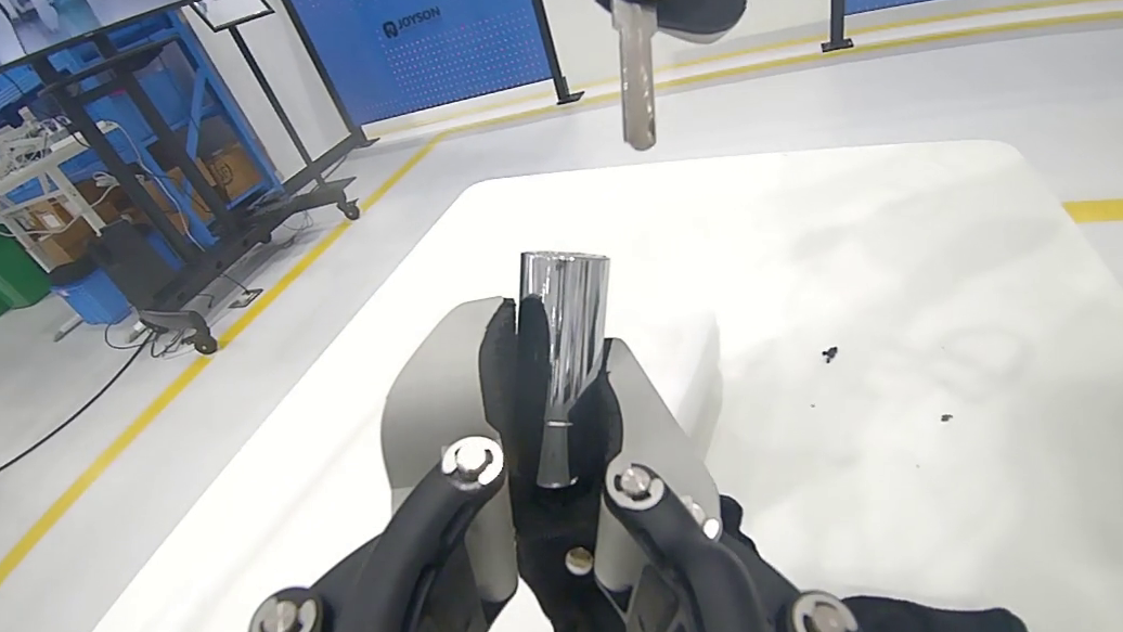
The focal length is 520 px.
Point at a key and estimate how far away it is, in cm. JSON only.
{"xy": [637, 88], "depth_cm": 11.4}
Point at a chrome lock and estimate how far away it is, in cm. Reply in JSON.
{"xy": [562, 304], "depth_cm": 11.5}
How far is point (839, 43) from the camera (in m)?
2.44
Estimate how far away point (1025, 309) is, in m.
0.32
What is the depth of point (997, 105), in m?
1.70
